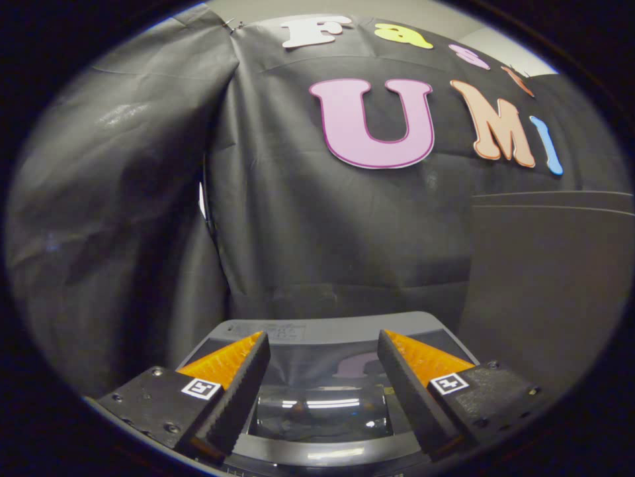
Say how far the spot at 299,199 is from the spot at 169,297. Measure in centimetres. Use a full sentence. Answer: The distance from the spot at 299,199 to the spot at 169,297 is 35.5 cm.
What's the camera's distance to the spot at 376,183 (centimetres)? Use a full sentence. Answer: The z-distance from the camera to the spot at 376,183 is 42.7 cm.
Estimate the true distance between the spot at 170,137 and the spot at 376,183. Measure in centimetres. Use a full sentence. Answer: Measured in 3D, the distance from the spot at 170,137 to the spot at 376,183 is 43.4 cm.
